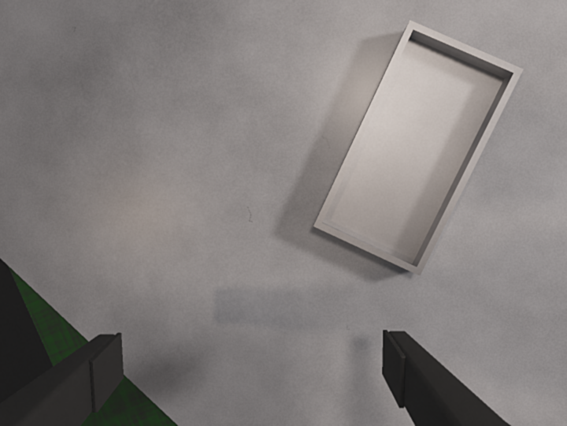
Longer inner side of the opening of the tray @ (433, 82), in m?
0.09
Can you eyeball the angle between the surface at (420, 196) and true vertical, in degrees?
90
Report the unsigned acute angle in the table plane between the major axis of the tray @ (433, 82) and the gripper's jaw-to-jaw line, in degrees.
65
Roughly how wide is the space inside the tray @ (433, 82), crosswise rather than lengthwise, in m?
0.05
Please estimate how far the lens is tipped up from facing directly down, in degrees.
6
